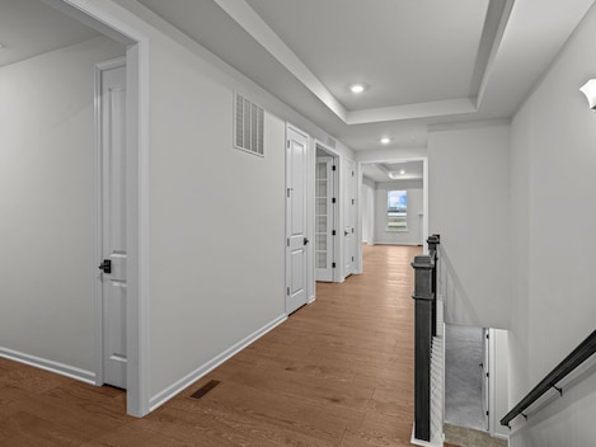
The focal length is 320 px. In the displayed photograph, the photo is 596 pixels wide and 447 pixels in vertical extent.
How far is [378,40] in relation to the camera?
9.00 feet

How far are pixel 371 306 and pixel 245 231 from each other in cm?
228

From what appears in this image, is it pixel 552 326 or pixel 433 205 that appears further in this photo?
pixel 433 205

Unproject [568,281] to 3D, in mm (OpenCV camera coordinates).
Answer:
(1993, 423, 2175)

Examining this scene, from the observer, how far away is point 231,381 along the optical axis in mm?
2597

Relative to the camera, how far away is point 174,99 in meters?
2.35

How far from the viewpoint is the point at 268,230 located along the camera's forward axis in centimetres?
368

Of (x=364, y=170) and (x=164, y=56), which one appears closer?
(x=164, y=56)

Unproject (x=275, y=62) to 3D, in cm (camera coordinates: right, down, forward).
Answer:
(-19, -144, 280)

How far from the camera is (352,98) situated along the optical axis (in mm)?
4187

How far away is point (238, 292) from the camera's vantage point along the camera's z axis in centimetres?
313

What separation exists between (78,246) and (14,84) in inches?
64.3

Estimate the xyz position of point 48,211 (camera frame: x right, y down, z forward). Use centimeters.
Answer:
(-205, -11, 284)

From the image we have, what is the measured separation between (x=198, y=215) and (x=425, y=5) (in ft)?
7.73

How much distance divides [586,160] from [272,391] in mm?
2697

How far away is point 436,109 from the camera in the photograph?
13.9ft

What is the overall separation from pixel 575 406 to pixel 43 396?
12.0 ft

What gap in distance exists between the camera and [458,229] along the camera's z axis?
459 cm

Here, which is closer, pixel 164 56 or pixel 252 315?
pixel 164 56

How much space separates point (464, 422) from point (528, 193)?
3.45 meters

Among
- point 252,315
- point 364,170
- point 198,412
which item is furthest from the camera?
point 364,170

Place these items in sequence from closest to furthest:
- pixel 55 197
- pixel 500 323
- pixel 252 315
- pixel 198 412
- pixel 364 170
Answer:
pixel 198 412, pixel 55 197, pixel 252 315, pixel 500 323, pixel 364 170

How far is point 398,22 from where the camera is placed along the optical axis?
2.46 metres
